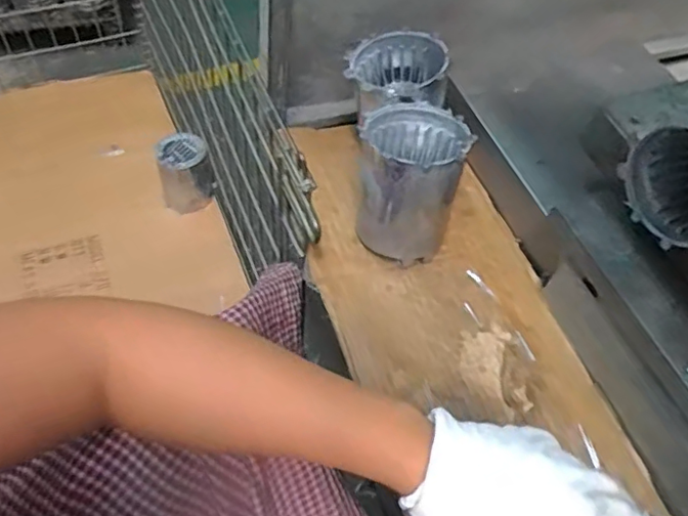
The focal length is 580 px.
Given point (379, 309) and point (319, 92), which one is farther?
point (319, 92)

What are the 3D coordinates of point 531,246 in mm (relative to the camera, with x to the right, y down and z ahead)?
(186, -12, 590)

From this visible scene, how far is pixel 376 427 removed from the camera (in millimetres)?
376

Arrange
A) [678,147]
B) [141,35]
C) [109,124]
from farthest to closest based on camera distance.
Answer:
[141,35]
[109,124]
[678,147]

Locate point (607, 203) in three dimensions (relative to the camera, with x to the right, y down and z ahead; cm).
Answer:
(21.9, -4.6, 49.9)

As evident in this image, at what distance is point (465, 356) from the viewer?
0.52 metres

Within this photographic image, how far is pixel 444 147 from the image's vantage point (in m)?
0.55

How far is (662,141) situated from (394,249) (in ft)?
0.76

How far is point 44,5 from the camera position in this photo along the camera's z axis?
162.1 cm

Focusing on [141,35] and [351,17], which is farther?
[141,35]

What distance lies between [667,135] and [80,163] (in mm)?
1061

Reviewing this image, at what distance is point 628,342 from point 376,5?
0.41 m

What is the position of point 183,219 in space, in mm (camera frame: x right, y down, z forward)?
(-291, -70, 1039)

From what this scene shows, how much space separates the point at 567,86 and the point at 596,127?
16.8 cm

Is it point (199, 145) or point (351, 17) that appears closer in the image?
point (351, 17)

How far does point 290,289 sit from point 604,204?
0.918 ft

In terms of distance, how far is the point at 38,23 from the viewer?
5.435 ft

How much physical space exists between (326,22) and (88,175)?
0.68 meters

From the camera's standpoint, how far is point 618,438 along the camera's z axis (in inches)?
19.55

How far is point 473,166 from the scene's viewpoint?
0.64 m

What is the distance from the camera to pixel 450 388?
512 mm

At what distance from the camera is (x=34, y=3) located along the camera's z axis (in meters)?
1.63

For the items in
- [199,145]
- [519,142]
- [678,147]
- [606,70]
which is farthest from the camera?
[199,145]
